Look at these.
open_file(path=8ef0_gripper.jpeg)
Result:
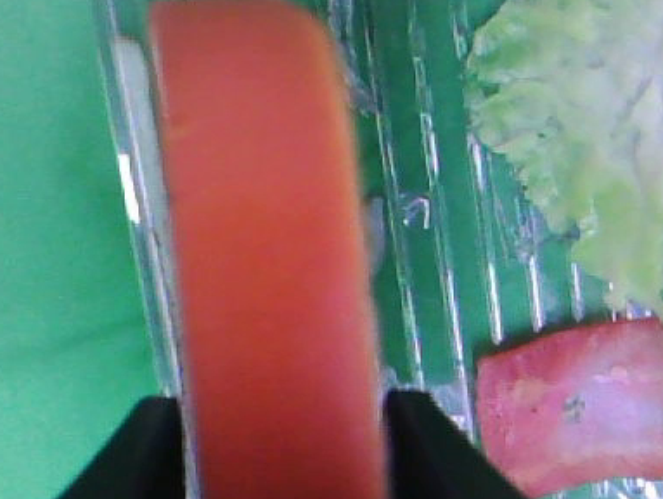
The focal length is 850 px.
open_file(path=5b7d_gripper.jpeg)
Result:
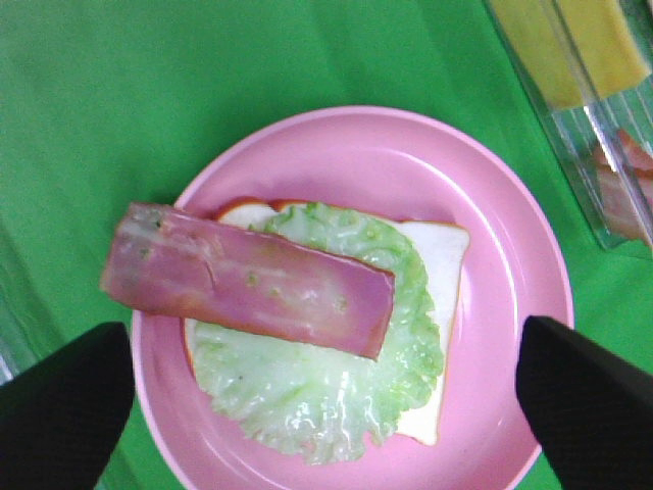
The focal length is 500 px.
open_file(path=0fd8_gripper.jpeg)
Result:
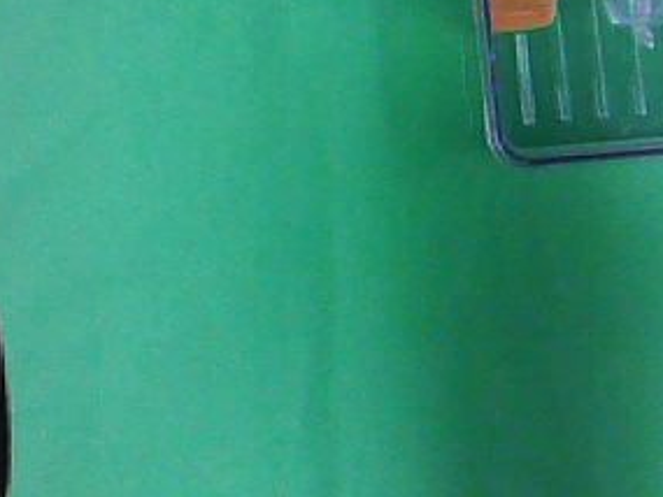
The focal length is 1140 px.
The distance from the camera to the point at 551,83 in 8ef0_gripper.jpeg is 212 mm.
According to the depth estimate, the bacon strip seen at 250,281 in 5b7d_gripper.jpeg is 219 mm from the camera.
